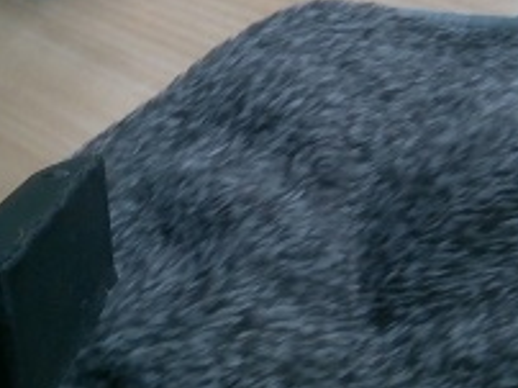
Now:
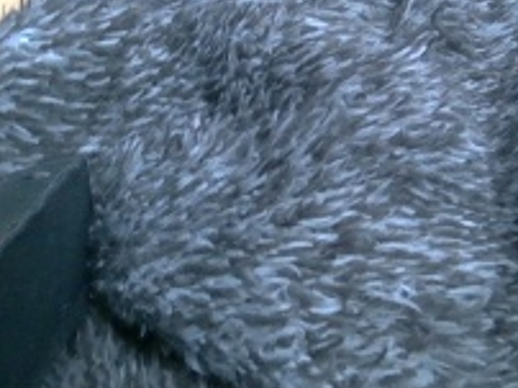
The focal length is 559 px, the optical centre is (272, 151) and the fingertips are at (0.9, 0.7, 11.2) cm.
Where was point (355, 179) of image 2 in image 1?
[253, 281]
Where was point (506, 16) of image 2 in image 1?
[371, 158]
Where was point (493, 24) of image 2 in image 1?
[362, 164]
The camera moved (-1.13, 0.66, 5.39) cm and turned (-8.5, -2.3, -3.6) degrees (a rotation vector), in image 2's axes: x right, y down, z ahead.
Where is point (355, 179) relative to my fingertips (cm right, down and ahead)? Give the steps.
In image 1: (253, 281)
Lens distortion: small
Corrected for the turn = (253, 281) rotated by (8.5, 2.3, 3.6) degrees = (270, 195)
Disparity in x = 270 - 355 = -85 px
Pixels from centre = 270 - 272 = -2 px
Depth = (focal length * move right - pixels from centre * move ahead) / disparity = (559 * (-1.13) - (-2) * 5.39) / (-85) = (-631.67 - (-10.78)) / (-85) = -620.89 / (-85) = 7.3 cm
Right of the camera = (x - centre x) * depth / focal length = (355 - 272) * 7.3 / 559 = 1.1 cm
Down from the camera = (y - centre y) * depth / focal length = (179 - 151) * 7.3 / 559 = 0.4 cm
From the fingertips = (right, down, depth) - fingertips = (1.1, 0.4, 7.3) - (0.9, 0.7, 11.2) = (0.2, -0.3, -3.9) cm
Between the fingers? maybe
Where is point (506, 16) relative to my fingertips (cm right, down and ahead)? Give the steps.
In image 1: (371, 158)
Lens distortion: small
Corrected for the turn = (371, 158) rotated by (8.5, 2.3, 3.6) degrees = (397, 81)
Disparity in x = 397 - 506 = -109 px
Pixels from centre = 397 - 272 = 125 px
Depth = (focal length * move right - pixels from centre * move ahead) / disparity = (559 * (-1.13) - 125 * 5.39) / (-109) = (-631.67 - 673.75) / (-109) = -1305.42 / (-109) = 12.0 cm
Right of the camera = (x - centre x) * depth / focal length = (506 - 272) * 12.0 / 559 = 5.0 cm
Down from the camera = (y - centre y) * depth / focal length = (16 - 151) * 12.0 / 559 = -2.9 cm
From the fingertips = (right, down, depth) - fingertips = (5.0, -2.9, 12.0) - (0.9, 0.7, 11.2) = (4.1, -3.6, 0.8) cm
Between the fingers? no
